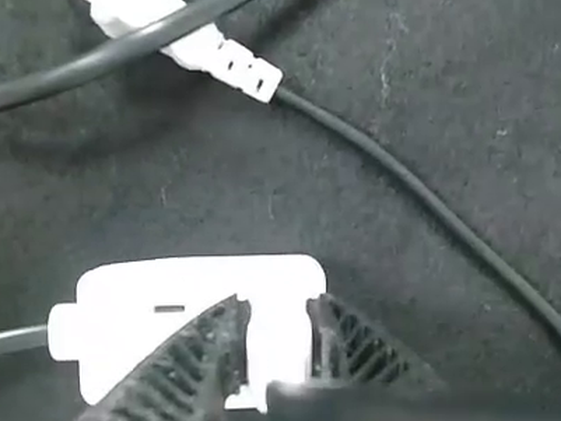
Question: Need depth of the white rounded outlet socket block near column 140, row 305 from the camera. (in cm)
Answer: Depth: 13.0 centimeters.

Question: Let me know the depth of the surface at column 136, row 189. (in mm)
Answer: It's about 143 millimeters away.

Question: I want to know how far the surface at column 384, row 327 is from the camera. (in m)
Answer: The depth is 0.140 meters.

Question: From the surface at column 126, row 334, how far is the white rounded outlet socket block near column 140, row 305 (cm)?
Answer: Roughly 0.6 centimeters in a straight line.

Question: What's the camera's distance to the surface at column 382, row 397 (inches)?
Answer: Estimated at 3.8 inches.

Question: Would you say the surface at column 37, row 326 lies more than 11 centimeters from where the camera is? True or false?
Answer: True

